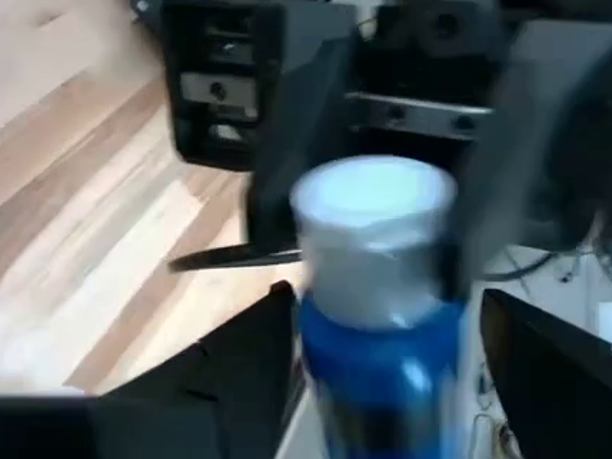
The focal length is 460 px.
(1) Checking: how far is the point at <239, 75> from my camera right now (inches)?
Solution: 6.4 in
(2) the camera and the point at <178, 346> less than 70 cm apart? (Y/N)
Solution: Y
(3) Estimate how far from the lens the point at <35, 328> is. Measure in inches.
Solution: 15.5 in
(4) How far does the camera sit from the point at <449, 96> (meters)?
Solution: 0.138 m
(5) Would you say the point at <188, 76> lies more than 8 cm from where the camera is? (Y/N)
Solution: Y
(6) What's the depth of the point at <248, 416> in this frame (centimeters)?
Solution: 7.4 cm
